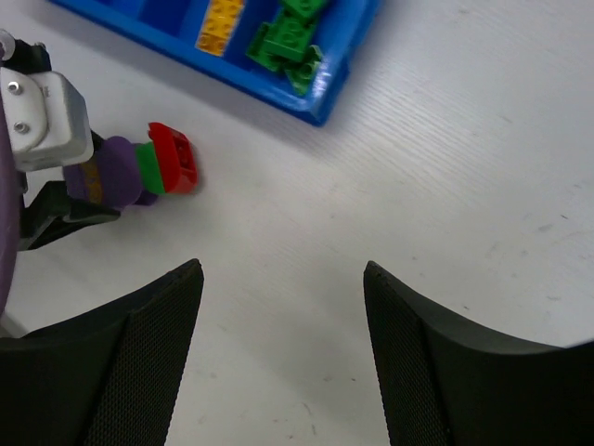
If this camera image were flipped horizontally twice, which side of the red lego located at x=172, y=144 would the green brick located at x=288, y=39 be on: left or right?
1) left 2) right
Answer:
2)
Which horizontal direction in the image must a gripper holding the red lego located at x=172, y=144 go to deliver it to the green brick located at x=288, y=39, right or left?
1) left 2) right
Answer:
2)
